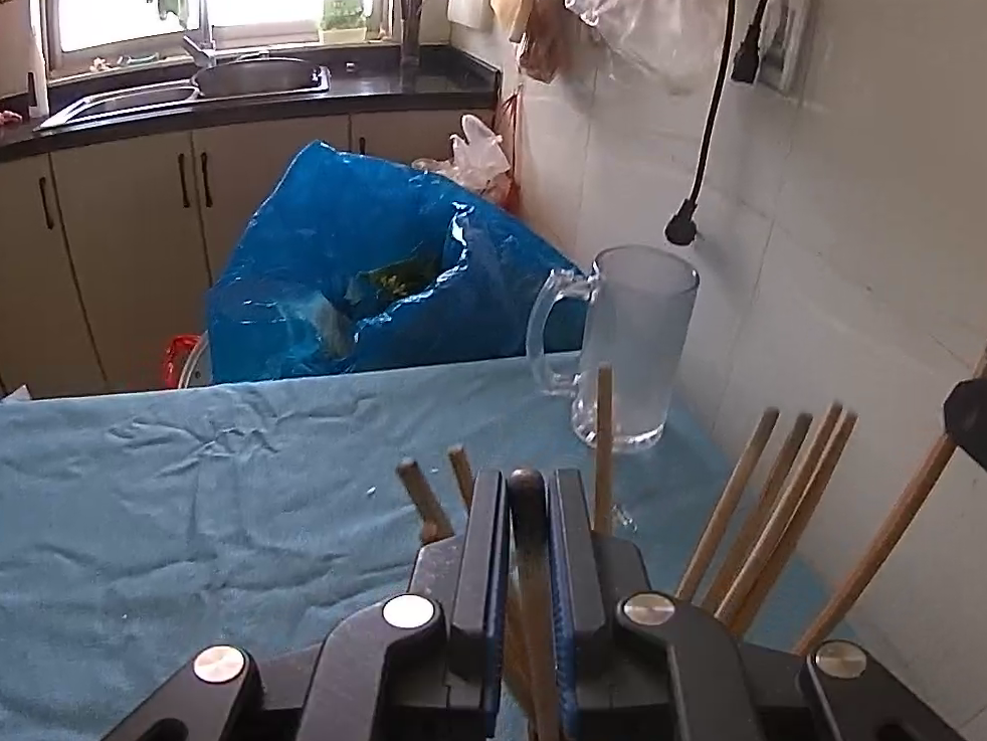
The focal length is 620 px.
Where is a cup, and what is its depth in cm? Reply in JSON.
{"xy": [632, 331], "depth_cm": 44.5}
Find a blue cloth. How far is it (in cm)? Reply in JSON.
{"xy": [79, 544], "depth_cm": 33.8}
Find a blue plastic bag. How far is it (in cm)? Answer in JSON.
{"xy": [314, 290], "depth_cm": 74.7}
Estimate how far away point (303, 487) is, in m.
0.427
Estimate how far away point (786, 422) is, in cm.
57.7
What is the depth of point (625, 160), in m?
0.839
